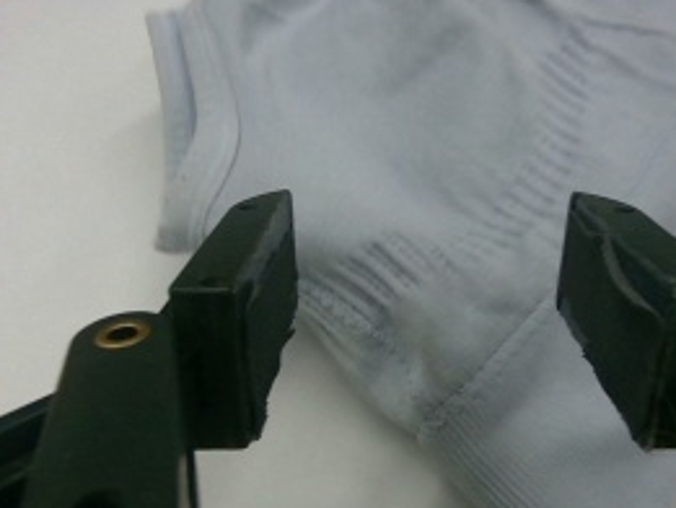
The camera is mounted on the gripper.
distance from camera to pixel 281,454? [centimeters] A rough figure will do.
16
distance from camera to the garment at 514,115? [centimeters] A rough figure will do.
21
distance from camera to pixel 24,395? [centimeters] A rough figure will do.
19
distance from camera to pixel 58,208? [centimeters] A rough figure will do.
24
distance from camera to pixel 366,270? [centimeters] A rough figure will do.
18
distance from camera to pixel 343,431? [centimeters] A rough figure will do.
16
